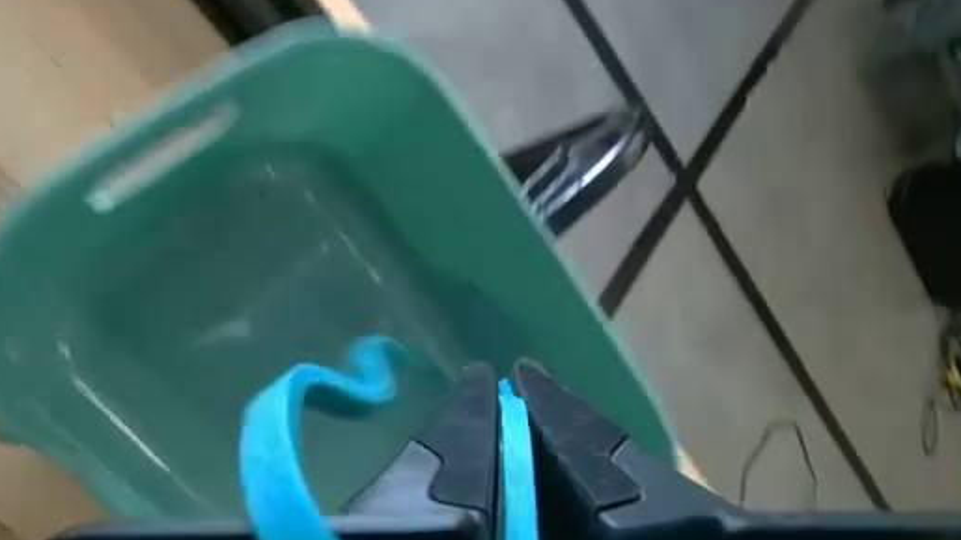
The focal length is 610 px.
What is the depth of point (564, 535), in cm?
6.7
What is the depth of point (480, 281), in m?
0.165
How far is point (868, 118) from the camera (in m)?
2.578
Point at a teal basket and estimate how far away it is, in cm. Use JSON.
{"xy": [295, 217], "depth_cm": 16.8}
